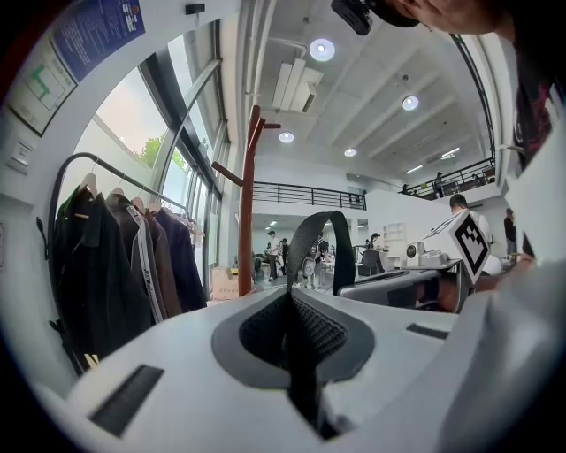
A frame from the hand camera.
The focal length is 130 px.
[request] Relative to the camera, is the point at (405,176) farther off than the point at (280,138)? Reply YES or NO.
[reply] YES
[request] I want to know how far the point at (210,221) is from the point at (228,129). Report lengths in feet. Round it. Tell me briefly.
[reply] That's roughly 10 ft.
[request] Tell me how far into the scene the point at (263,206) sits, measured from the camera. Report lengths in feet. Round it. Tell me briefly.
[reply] I'd say 17 ft.
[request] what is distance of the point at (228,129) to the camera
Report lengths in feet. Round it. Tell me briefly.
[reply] Close to 11 ft.
